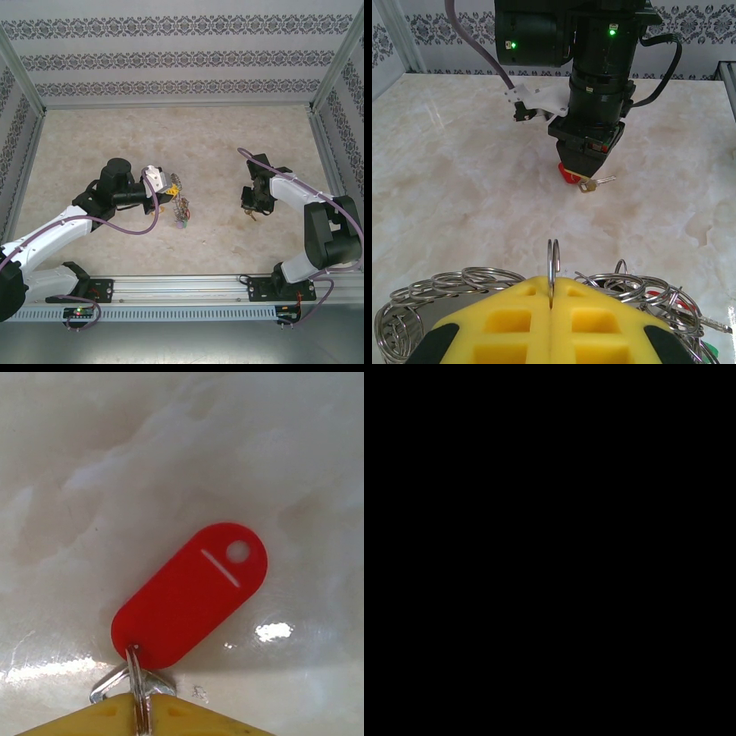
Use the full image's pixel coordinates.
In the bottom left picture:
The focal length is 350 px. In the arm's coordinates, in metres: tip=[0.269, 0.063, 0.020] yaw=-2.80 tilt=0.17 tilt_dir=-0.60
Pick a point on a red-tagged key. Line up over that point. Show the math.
Red-tagged key: pixel (191, 596)
Where the gripper would land: (147, 684)
Offset right in the picture ≈ 0.011 m
Offset up in the picture ≈ 0.029 m
Picture right, in the arm's axes = (cos(yaw), sin(yaw)) = (cos(-2.80), sin(-2.80)) = (-0.942, -0.335)
Picture up, in the arm's axes = (-sin(yaw), cos(yaw)) = (0.335, -0.942)
Move = offset right * picture right + offset up * picture up = 0.011 * (-0.942, -0.335) + 0.029 * (0.335, -0.942) = (-0.001, -0.031) m
Goal = tip + move = (0.269, 0.063) + (-0.001, -0.031) = (0.268, 0.032) m
Length of the move = sqrt((-0.001)^2 + (-0.031)^2) = 0.031 m
Already lined up (within 0.02 m)? 0.031 >= 0.02, so no
